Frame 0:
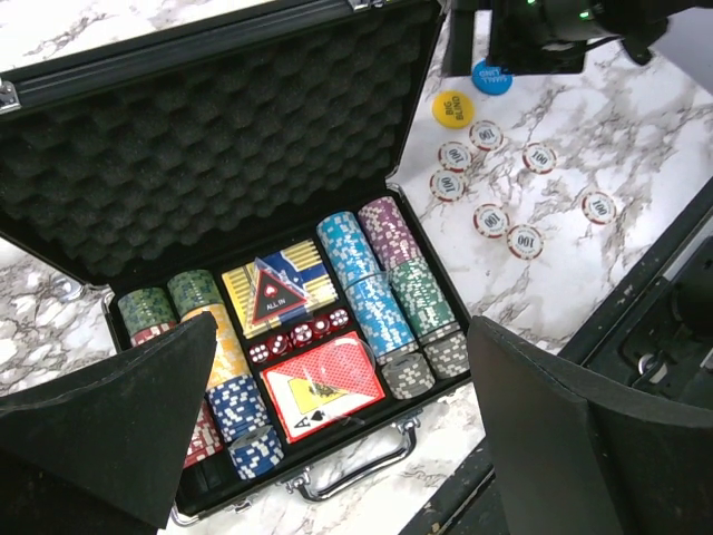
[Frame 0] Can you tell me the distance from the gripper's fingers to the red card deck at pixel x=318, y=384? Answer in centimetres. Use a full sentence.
Measured from the fingertips, the red card deck at pixel x=318, y=384 is 24.7cm away.
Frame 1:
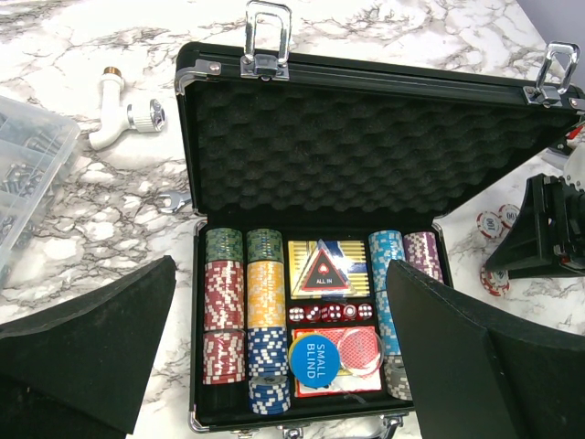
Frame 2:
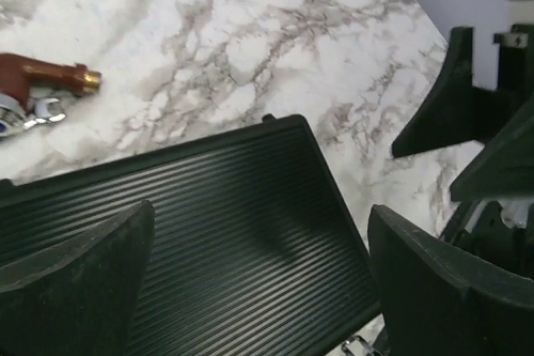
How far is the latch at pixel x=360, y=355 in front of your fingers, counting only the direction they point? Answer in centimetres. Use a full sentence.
Along where the gripper points, the separation between its tips and the latch at pixel x=360, y=355 is 4.2cm.
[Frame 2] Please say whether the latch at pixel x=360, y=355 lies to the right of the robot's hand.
yes
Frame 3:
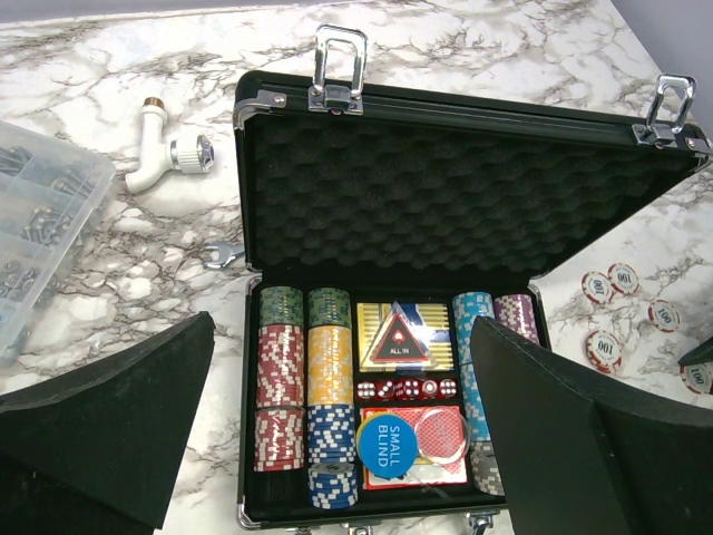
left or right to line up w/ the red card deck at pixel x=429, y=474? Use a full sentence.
To line up with the red card deck at pixel x=429, y=474, the gripper must shift right.
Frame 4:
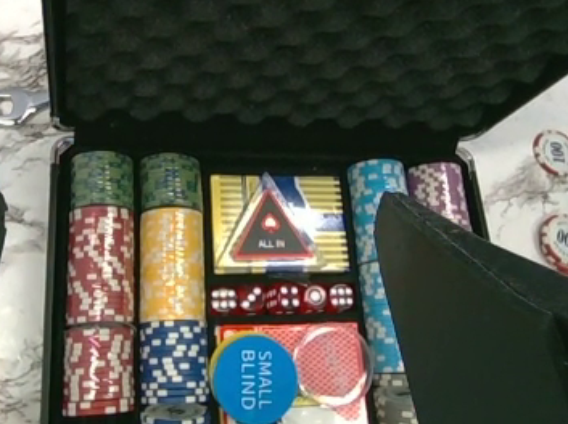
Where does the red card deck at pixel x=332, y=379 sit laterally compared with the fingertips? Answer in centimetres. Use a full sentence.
To line the gripper up with the red card deck at pixel x=332, y=379, it needs to move 7.8cm to the right.
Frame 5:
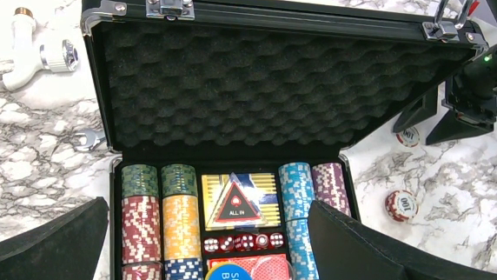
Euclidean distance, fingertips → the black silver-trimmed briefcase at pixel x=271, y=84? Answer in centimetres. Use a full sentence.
The gap from the gripper tips to the black silver-trimmed briefcase at pixel x=271, y=84 is around 18.0cm.
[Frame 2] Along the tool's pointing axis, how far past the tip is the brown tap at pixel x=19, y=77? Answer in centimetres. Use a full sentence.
Measured along the approach axis, the fingertips are short of the brown tap at pixel x=19, y=77 by 17.7cm.
